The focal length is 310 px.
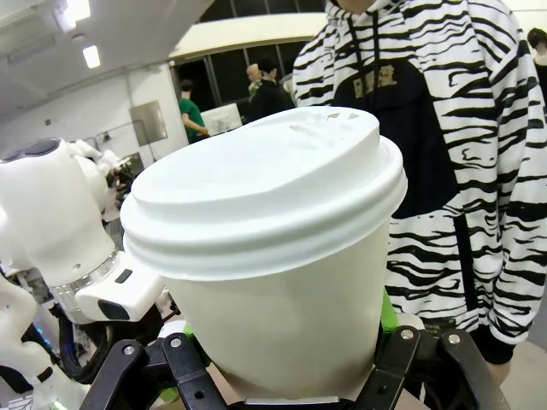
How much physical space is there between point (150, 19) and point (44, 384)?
371.8 cm

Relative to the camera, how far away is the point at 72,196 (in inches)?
9.24

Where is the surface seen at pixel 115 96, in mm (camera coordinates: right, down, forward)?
(-3057, -2227, 5222)

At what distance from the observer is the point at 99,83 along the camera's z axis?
4.993 meters

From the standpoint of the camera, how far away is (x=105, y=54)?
3643 millimetres

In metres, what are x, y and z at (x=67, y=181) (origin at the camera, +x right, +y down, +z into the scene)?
(-0.181, -0.027, 0.232)

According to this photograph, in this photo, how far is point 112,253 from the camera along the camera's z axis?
0.905 feet

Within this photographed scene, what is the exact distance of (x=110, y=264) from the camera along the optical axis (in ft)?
0.883

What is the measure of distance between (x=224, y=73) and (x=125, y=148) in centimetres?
251.5

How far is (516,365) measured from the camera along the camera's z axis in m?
1.045

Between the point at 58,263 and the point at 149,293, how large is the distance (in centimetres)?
9.1

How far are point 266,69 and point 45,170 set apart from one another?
3144 millimetres

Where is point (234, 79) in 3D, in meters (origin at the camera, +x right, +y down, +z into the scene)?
(-0.812, -2.765, 6.056)

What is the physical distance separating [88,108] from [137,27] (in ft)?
8.806

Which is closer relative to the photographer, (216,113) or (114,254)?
(114,254)

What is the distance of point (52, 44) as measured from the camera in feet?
7.567

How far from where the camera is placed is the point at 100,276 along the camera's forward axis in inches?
10.07

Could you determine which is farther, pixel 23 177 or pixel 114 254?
pixel 114 254

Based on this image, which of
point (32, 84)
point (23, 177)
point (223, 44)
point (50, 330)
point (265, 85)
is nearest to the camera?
point (23, 177)

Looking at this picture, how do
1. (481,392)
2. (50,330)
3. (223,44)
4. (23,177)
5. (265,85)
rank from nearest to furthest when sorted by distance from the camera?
(481,392)
(23,177)
(50,330)
(265,85)
(223,44)

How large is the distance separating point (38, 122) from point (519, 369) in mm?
7076

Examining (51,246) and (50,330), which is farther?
(50,330)

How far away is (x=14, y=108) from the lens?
12.908 ft
